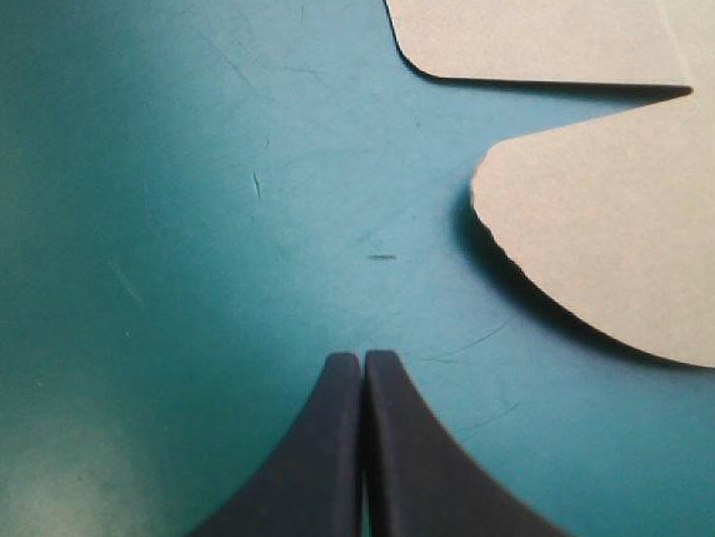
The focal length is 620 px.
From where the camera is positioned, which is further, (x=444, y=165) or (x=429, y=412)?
(x=444, y=165)

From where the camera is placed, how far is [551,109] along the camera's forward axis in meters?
0.223

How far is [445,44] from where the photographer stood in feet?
0.743

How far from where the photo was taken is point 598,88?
0.224 m

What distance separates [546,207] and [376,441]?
14.9 cm

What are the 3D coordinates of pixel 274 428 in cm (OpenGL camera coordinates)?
(-2.7, -5.2, -20.3)

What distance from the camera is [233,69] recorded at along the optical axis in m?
0.223

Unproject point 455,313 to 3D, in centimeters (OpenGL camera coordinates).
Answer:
(3.3, -1.5, -21.0)

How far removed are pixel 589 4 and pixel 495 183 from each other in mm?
80

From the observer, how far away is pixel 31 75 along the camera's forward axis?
222mm

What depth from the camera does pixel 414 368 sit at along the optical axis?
20.7 cm

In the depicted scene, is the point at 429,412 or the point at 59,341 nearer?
the point at 429,412

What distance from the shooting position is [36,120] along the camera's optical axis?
8.62 inches

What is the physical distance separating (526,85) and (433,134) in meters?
0.040

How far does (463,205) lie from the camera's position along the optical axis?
0.216 metres

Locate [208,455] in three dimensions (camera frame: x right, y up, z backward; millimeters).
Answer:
(-48, -59, -202)

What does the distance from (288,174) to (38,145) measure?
3.48 inches

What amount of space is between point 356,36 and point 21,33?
0.122 meters

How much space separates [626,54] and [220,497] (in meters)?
0.209

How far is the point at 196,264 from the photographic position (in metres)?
0.211
